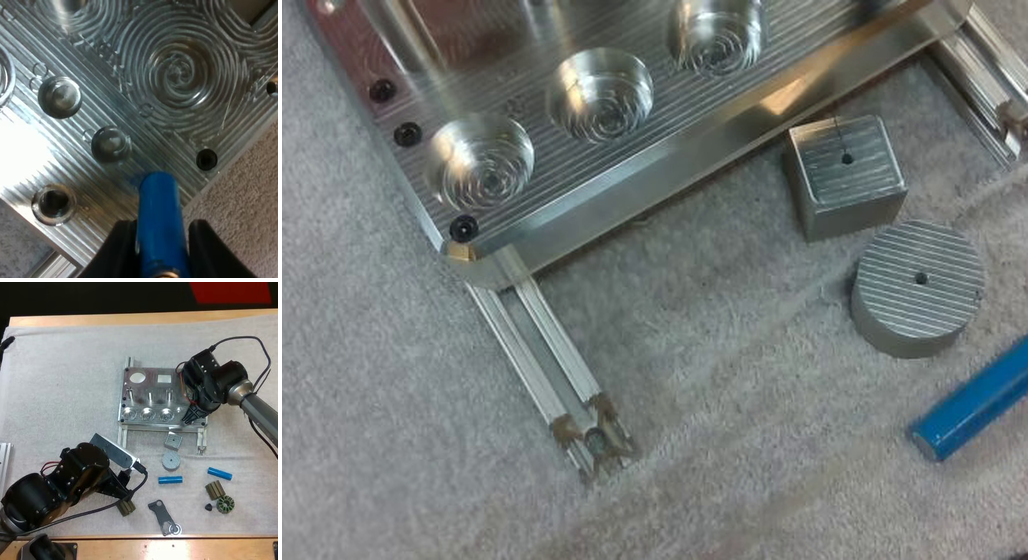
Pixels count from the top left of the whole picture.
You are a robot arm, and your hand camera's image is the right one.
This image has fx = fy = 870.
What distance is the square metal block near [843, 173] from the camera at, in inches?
14.0 in.
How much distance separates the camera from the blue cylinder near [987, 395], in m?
0.342 m.
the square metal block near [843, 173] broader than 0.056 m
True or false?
False.
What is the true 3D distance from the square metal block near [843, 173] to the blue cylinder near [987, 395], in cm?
10.6 cm.
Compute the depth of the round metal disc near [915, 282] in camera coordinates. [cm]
34.3 cm.
